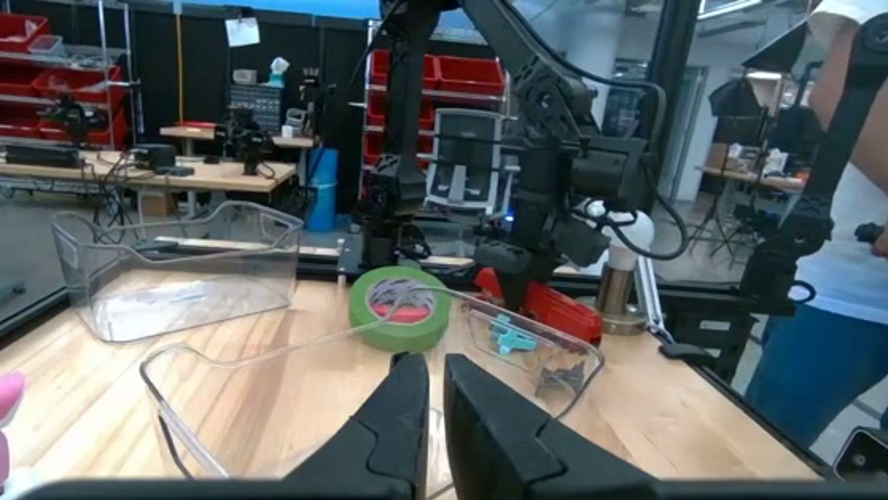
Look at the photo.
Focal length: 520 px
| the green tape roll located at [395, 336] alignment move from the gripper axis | Left: 0.3 in / down: 6.9 in |
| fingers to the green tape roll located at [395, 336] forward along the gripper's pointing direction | 15.8 in |
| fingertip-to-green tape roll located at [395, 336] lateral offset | Left: 0.3 in |
